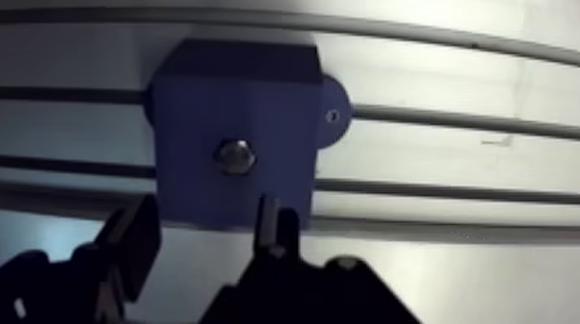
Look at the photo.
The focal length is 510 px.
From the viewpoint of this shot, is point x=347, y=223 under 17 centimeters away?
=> no
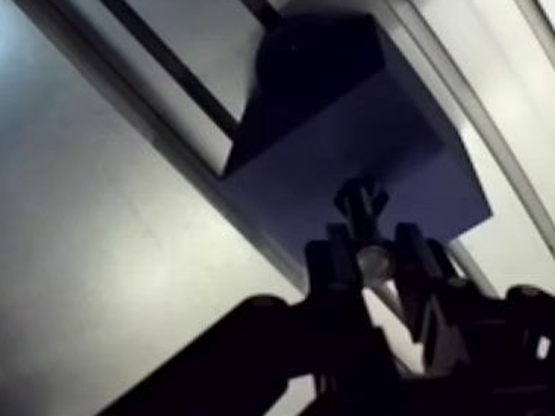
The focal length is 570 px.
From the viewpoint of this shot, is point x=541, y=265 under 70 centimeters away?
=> yes
